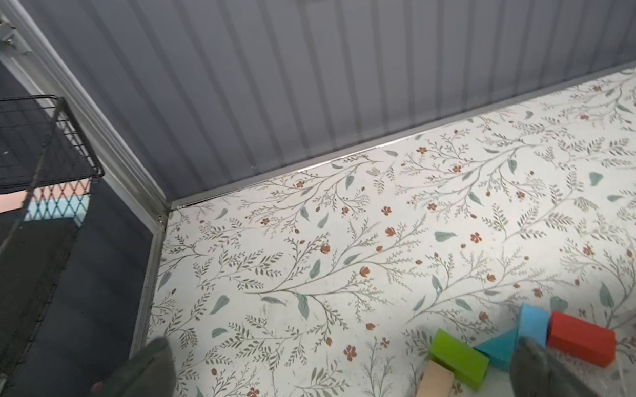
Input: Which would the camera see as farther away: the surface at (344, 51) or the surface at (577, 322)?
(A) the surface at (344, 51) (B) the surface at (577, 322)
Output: A
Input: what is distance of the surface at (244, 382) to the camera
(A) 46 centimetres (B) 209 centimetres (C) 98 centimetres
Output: A
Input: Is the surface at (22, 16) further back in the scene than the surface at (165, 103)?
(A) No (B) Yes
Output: A
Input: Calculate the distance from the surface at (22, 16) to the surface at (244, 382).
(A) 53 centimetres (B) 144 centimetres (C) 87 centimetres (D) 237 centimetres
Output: A
